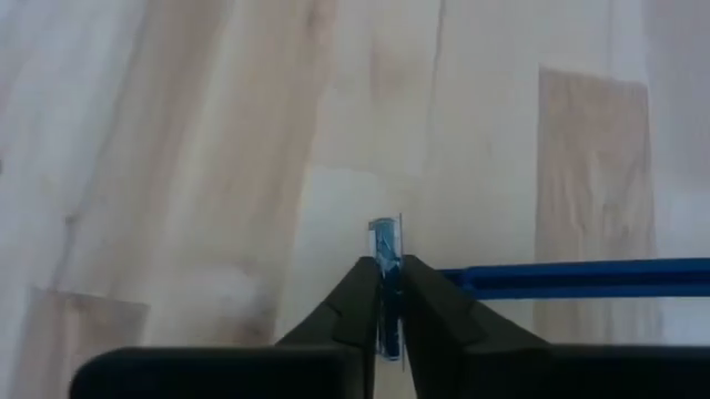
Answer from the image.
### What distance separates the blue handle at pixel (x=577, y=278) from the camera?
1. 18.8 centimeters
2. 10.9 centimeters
2

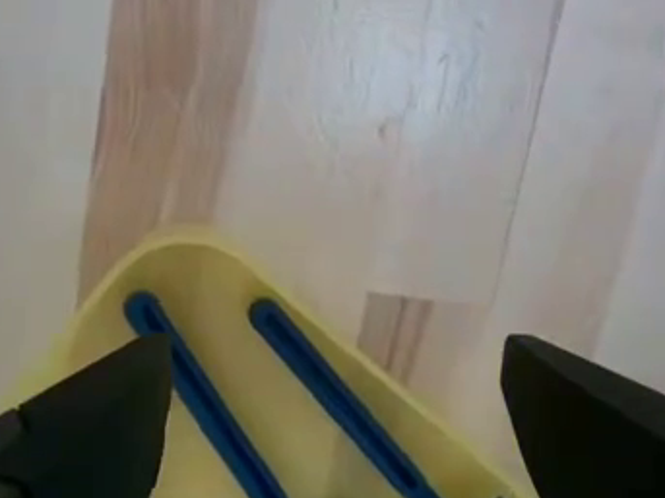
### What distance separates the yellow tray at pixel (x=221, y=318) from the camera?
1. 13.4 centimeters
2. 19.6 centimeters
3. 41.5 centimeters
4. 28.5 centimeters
2

